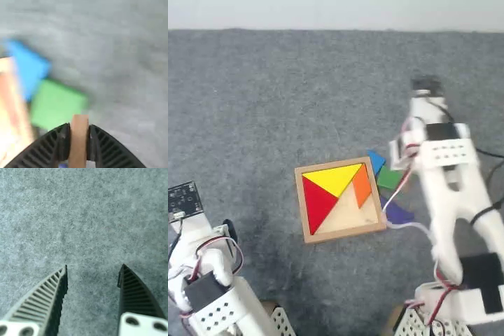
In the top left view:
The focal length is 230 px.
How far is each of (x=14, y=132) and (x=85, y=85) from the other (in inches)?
2.57

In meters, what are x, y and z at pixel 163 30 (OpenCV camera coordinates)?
(0.058, -0.039, 0.171)

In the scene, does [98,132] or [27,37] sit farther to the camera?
[27,37]

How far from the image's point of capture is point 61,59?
0.178 meters

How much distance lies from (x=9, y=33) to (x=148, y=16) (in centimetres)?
10.3

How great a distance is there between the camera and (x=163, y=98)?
0.179 metres

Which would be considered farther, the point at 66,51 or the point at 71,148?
the point at 66,51

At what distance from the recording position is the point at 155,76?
0.177 meters

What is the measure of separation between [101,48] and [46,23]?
4.4 centimetres

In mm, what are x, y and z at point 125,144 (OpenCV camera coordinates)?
(33, 49, 187)

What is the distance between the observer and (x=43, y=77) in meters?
0.175

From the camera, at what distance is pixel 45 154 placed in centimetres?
10.2

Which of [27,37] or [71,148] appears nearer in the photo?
[71,148]

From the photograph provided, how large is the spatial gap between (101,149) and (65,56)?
3.54 inches

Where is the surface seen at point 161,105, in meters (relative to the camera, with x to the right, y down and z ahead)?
(0.060, 0.016, 0.180)

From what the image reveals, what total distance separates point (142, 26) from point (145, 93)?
0.165 ft

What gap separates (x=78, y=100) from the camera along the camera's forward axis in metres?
0.175

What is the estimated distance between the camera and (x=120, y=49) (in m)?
0.175

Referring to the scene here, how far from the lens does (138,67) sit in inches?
6.93

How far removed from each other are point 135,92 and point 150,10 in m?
0.061

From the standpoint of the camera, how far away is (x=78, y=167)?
118mm
